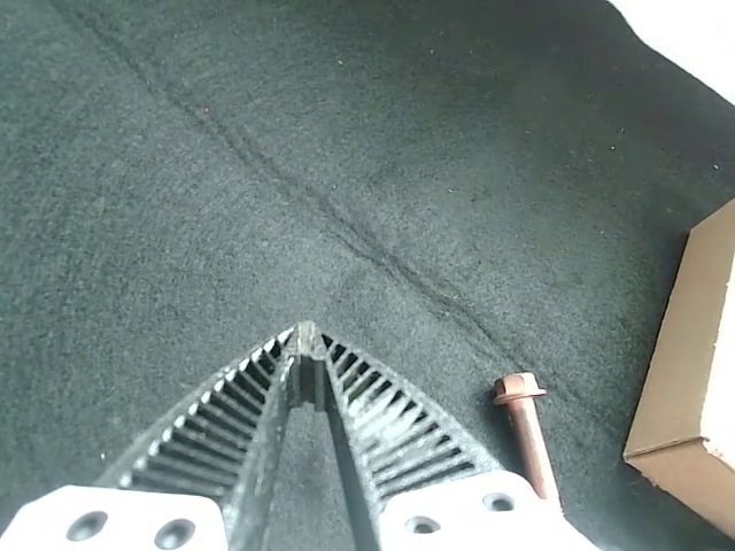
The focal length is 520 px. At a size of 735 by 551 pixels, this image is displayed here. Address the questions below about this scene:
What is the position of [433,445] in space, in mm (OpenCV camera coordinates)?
(13, 31, 90)

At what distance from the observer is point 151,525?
0.227 ft

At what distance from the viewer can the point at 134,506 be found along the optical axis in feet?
0.238

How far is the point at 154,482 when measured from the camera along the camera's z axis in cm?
8.1

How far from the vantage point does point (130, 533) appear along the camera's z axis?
68 millimetres

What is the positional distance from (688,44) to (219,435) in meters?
0.390

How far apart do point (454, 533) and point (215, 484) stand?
0.121 feet

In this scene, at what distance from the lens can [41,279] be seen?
0.170m

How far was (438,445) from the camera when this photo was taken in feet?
0.294

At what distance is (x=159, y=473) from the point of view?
83 millimetres

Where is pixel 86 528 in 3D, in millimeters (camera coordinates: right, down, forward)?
(-37, 36, 72)

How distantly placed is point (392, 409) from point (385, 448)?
10 mm

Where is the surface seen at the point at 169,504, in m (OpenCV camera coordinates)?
(-0.026, 0.033, 0.073)

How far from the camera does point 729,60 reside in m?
0.335

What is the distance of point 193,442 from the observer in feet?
0.291

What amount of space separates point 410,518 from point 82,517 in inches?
1.78
